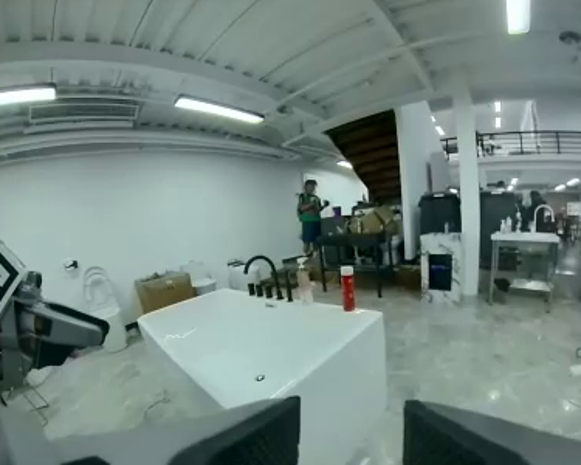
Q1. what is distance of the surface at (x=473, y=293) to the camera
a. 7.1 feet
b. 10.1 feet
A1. a.

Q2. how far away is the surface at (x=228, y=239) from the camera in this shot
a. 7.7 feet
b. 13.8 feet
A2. b.

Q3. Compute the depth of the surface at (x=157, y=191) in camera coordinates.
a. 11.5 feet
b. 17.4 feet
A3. a.

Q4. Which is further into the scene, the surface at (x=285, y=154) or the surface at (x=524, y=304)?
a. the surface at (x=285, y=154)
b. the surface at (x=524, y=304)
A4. a.

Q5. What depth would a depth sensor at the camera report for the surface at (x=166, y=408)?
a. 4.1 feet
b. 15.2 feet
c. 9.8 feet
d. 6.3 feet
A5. a.

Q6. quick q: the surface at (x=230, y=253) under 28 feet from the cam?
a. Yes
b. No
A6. a.

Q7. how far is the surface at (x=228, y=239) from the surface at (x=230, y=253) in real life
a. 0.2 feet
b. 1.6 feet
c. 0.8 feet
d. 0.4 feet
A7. c.

